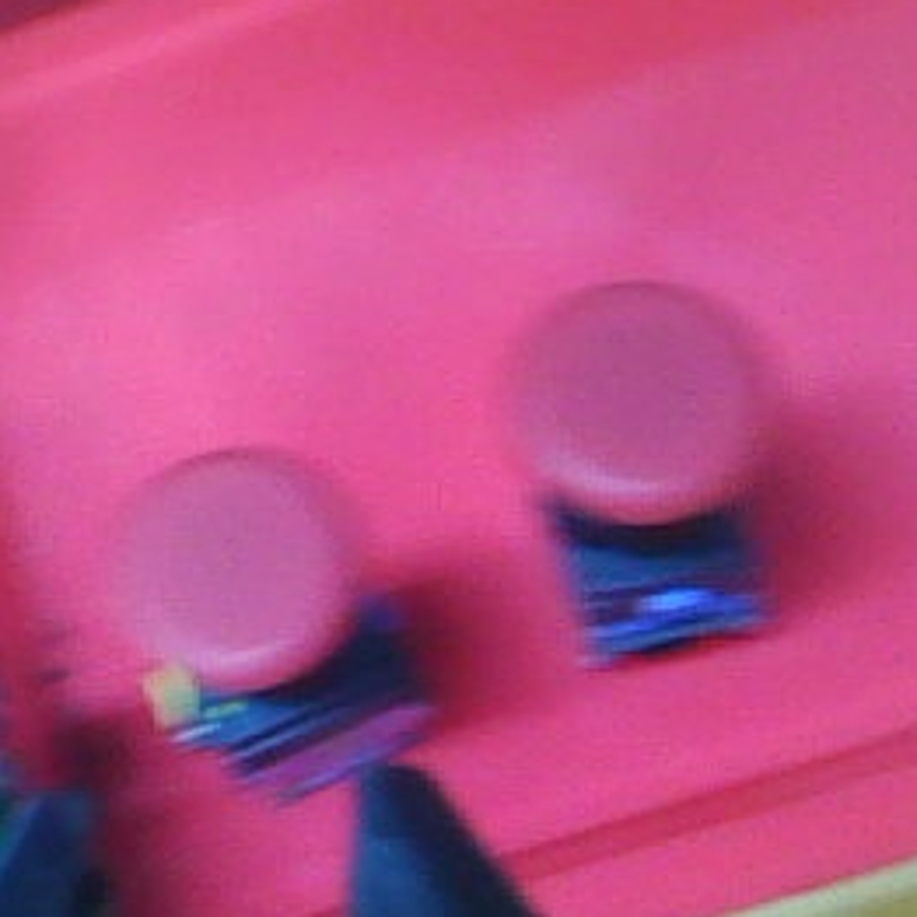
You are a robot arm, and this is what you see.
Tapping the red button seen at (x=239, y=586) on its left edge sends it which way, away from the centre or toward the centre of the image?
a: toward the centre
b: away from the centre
a
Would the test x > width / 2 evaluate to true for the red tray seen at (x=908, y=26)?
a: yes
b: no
a
